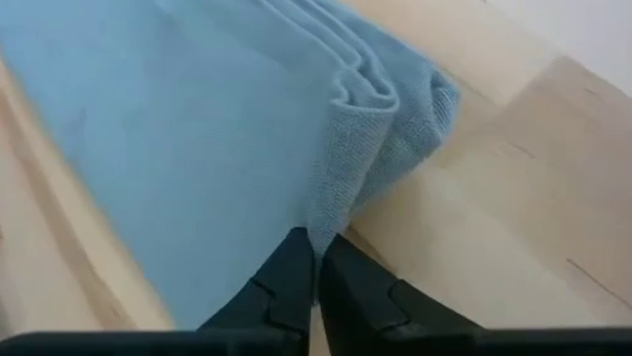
[request] How far is the spot at pixel (x=329, y=21) from where the picture was taken in centimeters? Roughly is fine. Tell me briefly.
[reply] The spot at pixel (x=329, y=21) sits about 13cm away.
[request] Estimate how far from the lens the spot at pixel (x=407, y=25) is. [centimeters] Roughly is fine. Tell me briefly.
[reply] It's 13cm away.
[request] The spot at pixel (x=387, y=8) to the spot at pixel (x=631, y=246), how far in centimeters? Roughly is fine. Tell me briefly.
[reply] Best guess: 9cm.
